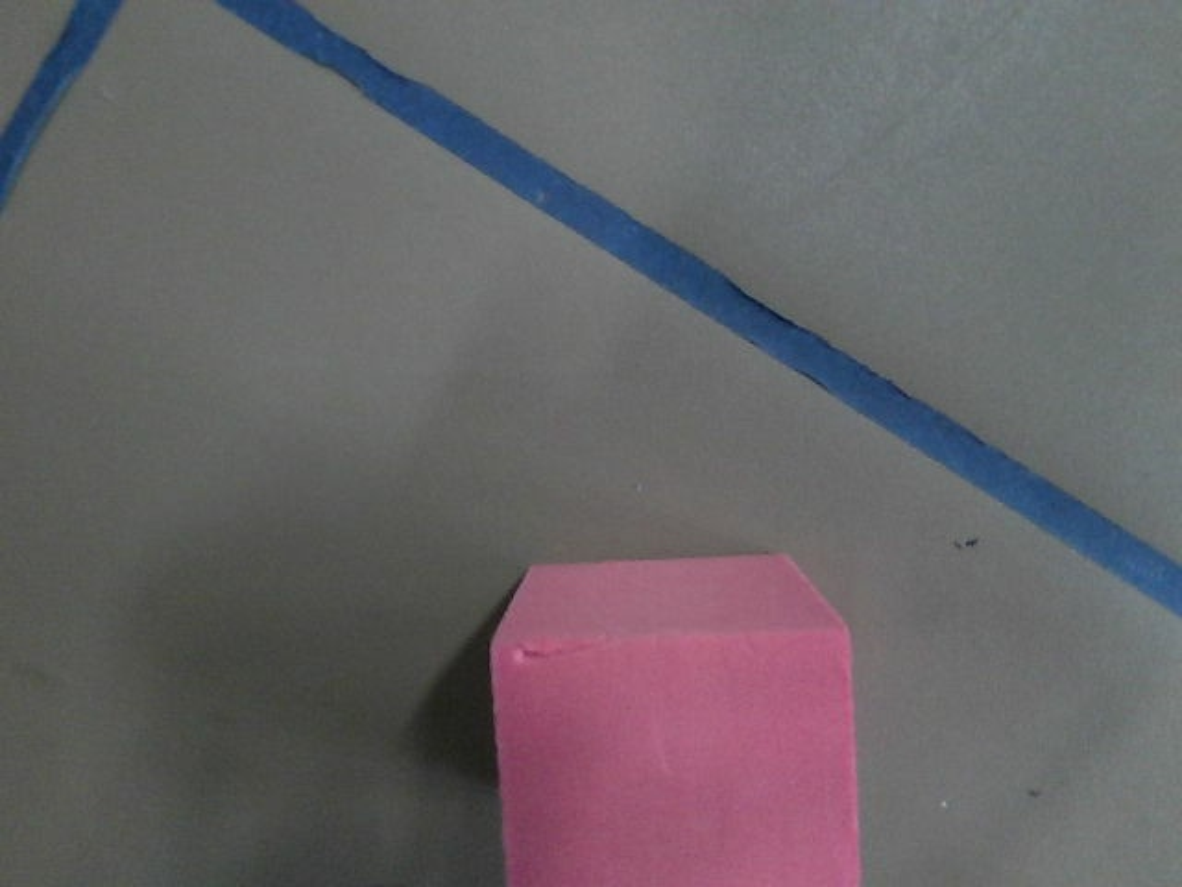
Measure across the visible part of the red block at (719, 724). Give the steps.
Physical size: about 6.2 cm
Edge pixels: (496, 734), (854, 718)
Size in the image = sqrt((854 - 496)^2 + (734 - 718)^2) = 358 px
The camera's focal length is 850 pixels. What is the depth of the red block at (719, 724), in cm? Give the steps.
Depth = focal length * physical size / size in the image = 850 * 6.2 / 358 = 14.7 cm
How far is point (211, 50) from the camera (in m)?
0.20
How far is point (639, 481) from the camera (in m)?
0.20
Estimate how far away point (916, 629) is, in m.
0.20
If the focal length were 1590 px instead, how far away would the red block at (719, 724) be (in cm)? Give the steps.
Depth = focal length * physical size / size in the image = 1590 * 6.2 / 358 = 27.5 cm
